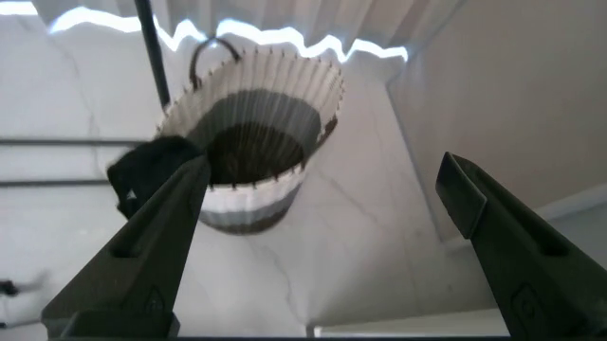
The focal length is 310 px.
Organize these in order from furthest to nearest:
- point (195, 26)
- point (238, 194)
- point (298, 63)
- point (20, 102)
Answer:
1. point (195, 26)
2. point (20, 102)
3. point (298, 63)
4. point (238, 194)

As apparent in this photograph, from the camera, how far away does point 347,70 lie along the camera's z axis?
144.5cm

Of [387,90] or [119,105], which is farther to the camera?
[387,90]

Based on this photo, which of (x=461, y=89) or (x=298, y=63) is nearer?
(x=298, y=63)

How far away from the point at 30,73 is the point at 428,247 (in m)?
1.561

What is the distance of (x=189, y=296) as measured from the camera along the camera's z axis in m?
0.888

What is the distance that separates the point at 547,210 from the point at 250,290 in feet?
2.883

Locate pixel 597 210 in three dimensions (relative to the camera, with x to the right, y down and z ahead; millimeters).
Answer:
(728, 97, 737)

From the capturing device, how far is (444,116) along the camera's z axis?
1178 mm

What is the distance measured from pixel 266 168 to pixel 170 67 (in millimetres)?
580

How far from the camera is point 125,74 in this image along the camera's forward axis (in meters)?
1.140

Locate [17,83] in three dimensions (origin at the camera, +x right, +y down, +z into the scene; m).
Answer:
(-0.962, -0.297, 1.017)

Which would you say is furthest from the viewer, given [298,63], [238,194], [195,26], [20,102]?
[195,26]

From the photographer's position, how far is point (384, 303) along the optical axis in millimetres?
1021

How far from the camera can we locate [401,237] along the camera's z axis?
1.149m

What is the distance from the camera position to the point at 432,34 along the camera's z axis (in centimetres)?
127.5

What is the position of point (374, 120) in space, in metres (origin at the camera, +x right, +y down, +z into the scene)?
(0.325, -0.227, 1.367)

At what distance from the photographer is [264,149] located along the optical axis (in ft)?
3.523

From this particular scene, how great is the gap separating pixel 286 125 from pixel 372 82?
2.139 feet

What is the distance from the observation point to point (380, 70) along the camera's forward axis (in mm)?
1510

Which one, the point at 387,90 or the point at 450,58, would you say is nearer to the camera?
the point at 450,58

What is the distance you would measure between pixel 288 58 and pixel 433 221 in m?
0.850

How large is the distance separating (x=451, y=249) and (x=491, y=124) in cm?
47.2
